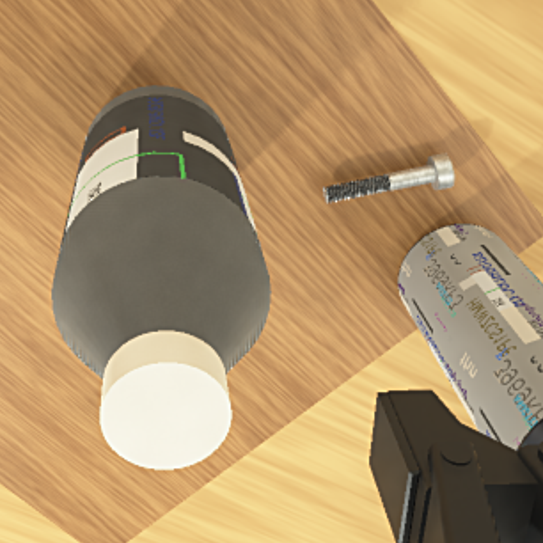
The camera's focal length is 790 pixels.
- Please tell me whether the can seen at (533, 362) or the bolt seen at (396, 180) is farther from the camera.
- The bolt.
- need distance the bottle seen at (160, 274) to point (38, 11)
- 16 cm.
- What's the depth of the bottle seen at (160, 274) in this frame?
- 20 cm.
